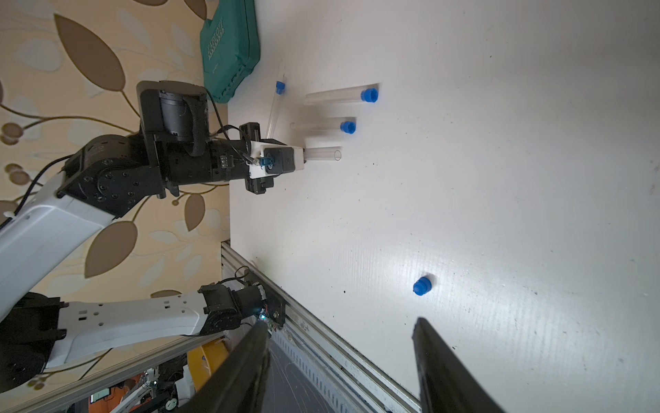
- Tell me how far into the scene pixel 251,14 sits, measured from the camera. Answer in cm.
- About 50.6 cm from the camera.
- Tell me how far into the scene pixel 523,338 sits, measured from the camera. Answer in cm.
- About 21.1 cm from the camera.
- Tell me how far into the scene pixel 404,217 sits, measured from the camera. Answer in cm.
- About 28.6 cm from the camera.
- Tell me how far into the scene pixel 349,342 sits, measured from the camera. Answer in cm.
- About 37.0 cm from the camera.
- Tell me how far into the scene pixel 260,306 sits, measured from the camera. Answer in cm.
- About 54.0 cm from the camera.
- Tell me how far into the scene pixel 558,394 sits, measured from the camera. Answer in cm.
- About 19.6 cm from the camera.
